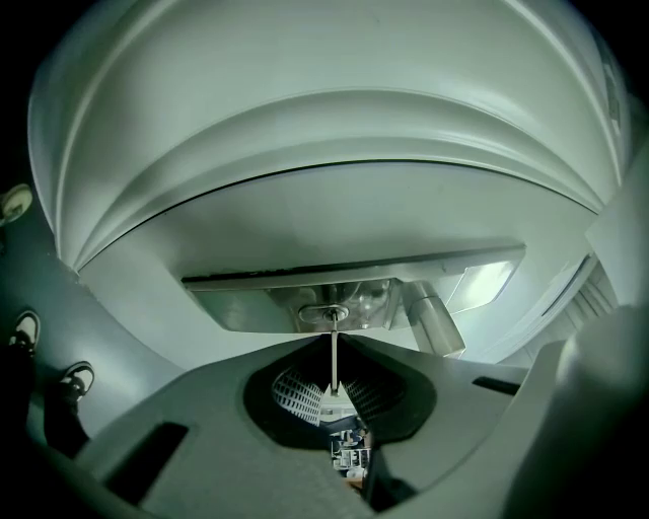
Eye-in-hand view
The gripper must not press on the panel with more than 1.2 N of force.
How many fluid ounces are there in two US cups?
16 fluid ounces
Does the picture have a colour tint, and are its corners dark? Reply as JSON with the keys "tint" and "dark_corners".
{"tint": "greenish", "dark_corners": true}
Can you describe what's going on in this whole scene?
A wide-angle camera looks past a grey gripper body at a large, smooth, pale curved surface with a shiny recessed panel in it. A thin rod reaches up to a small oval fitting in the panel, and a pale cylinder sits beside it. Someone's feet are visible on the floor at the left.
How far are the spot at pixel 402,358 and the spot at 303,305 from each other? Write numbers in words.
eight centimetres
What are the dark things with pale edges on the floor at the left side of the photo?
Someone's shoes
Which of the two, the spot at pixel 391,172 or the spot at 303,305, is further from the camera?
the spot at 303,305
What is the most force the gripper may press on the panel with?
The gripper may press with at most 1.2 N.
